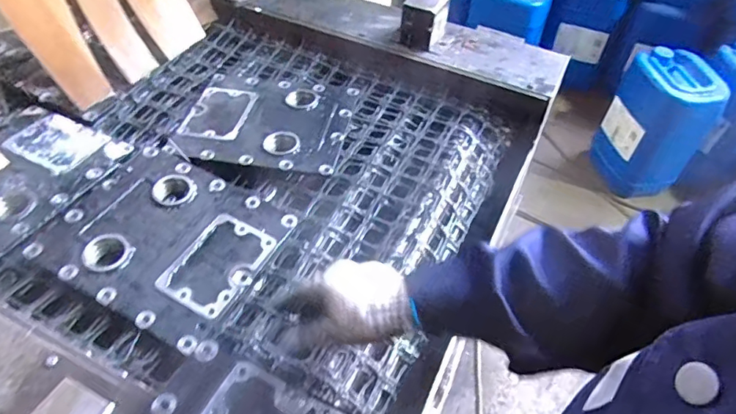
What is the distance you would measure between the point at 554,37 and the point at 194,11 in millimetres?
1435

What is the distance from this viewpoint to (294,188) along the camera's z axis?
0.72 meters

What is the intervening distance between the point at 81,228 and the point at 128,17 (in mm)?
379

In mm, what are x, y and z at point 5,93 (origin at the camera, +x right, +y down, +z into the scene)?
(-554, -173, 793)

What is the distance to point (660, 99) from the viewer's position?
1.44m

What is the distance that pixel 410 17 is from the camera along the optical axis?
2.871ft

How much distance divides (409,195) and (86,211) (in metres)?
0.42

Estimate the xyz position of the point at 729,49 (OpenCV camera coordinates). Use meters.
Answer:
(1.007, -0.438, 1.447)

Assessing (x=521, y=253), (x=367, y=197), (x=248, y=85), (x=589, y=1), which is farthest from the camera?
(x=589, y=1)

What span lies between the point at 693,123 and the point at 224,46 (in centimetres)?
132.8

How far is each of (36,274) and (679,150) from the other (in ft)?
5.48

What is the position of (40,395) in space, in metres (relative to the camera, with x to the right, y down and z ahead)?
(-0.302, 0.173, 0.478)

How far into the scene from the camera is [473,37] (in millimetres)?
885

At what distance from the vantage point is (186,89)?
858mm

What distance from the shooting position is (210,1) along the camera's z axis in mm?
948

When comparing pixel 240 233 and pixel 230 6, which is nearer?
pixel 240 233

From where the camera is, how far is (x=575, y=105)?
194.7 cm

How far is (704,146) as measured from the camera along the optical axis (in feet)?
5.07

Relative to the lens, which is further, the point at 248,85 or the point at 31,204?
the point at 248,85

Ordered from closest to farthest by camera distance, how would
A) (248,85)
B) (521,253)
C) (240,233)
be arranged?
(521,253) < (240,233) < (248,85)

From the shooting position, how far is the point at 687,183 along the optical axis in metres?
1.66

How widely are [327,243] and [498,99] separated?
15.12 inches

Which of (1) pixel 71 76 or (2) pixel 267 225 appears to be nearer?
(2) pixel 267 225
